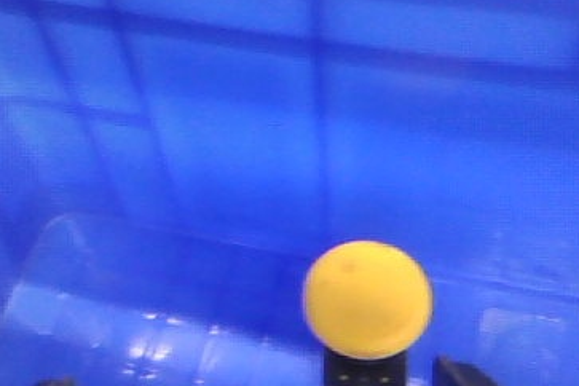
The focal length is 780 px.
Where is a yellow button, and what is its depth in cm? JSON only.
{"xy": [367, 300], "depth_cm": 23.8}
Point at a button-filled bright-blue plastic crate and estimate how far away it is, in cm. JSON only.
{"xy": [56, 136], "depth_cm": 30.8}
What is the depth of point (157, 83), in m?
0.263
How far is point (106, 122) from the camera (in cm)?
29.1
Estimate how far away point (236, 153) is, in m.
0.284
